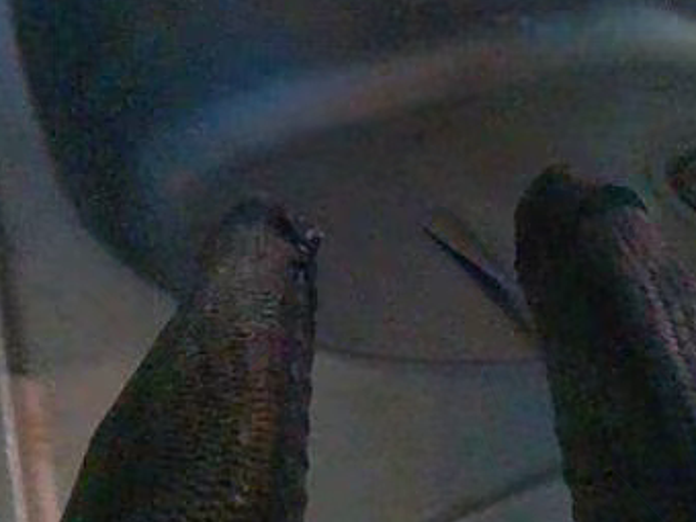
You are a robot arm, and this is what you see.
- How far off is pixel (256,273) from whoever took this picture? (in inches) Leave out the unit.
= 3.2
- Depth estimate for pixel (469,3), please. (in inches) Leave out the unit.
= 19.4
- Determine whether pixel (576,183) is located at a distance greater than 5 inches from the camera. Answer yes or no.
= No.
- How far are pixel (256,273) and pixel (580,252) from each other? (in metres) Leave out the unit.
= 0.032
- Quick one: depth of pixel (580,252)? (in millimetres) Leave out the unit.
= 83
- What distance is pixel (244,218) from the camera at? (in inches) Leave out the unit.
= 3.6
